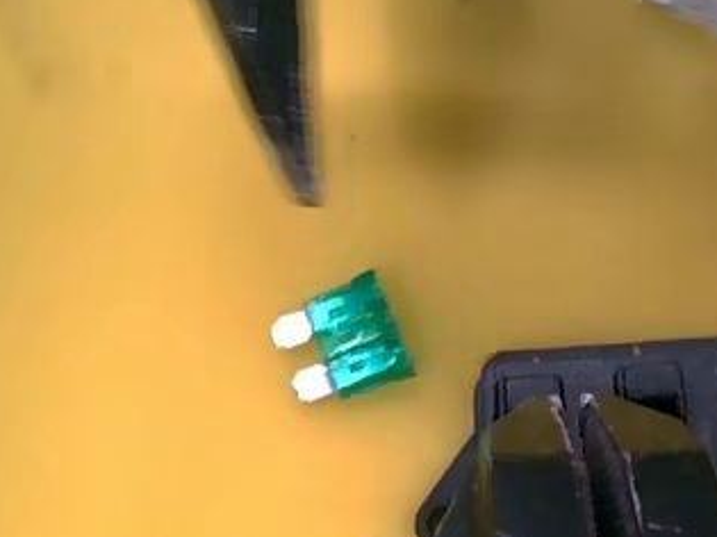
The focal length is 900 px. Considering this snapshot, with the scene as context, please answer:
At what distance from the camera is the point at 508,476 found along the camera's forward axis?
7.3cm

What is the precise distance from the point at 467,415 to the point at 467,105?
0.194ft

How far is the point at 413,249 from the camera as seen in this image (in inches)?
5.83

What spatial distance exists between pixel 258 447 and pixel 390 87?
0.229 ft

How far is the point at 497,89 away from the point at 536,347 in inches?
2.03

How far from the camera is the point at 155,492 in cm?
13.2

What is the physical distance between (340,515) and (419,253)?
0.04 m

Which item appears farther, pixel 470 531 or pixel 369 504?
pixel 369 504

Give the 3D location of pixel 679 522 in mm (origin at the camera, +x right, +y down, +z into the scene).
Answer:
(25, 20, 66)

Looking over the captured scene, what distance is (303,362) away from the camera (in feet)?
0.46

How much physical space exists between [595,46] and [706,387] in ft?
0.25

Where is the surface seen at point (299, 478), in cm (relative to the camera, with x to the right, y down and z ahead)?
(-0.9, 3.1, 13.1)

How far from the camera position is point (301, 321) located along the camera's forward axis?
0.14m

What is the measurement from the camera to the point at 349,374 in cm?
13.5

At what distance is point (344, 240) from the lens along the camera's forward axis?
5.91 inches

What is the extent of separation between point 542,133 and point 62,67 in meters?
0.09

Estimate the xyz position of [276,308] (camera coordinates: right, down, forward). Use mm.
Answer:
(-13, 7, 145)

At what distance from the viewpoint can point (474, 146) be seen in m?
0.16

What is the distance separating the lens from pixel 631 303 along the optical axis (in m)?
0.14

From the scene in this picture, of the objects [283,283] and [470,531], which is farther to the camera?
[283,283]
